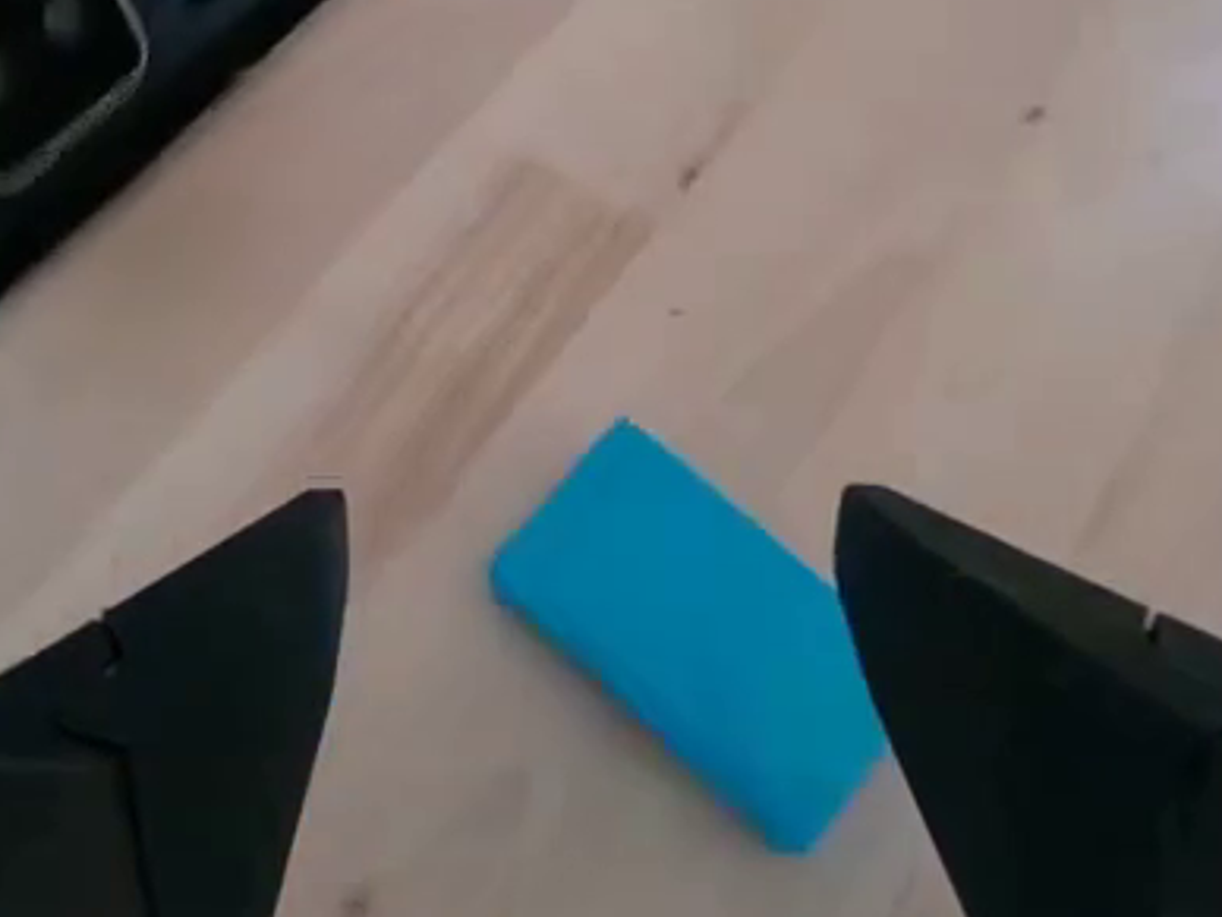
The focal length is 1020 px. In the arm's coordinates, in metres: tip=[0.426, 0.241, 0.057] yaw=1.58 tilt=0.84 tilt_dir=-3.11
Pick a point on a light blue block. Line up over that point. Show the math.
Light blue block: at (644, 571)
Where the gripper would land: (587, 638)
Offset right in the picture ≈ 0.009 m
Offset up in the picture ≈ 0.011 m
Picture right, in the arm's axes = (cos(yaw), sin(yaw)) = (cos(1.58), sin(1.58)) = (-0.009, 1.000)
Picture up, in the arm's axes = (-sin(yaw), cos(yaw)) = (-1.000, -0.009)
Move = offset right × picture right + offset up × picture up = 0.009 × (-0.009, 1.000) + 0.011 × (-1.000, -0.009) = (-0.011, 0.009) m
Goal = tip + move = (0.426, 0.241) + (-0.011, 0.009) = (0.415, 0.250) m
Length of the move = √((-0.011)² + 0.009²) = 0.014 m
Lined up to begin with (within 0.02 m)? 0.014 < 0.02, so yes
